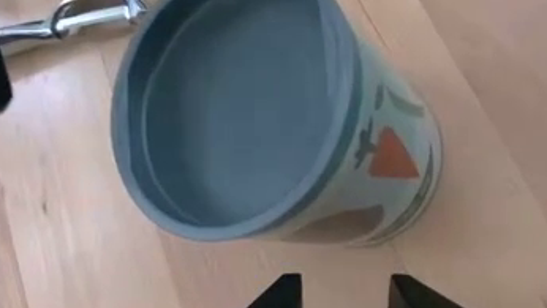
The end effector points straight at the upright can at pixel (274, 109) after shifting 1.7cm to the left and 3.6cm up.
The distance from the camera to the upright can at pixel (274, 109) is 11.4cm.
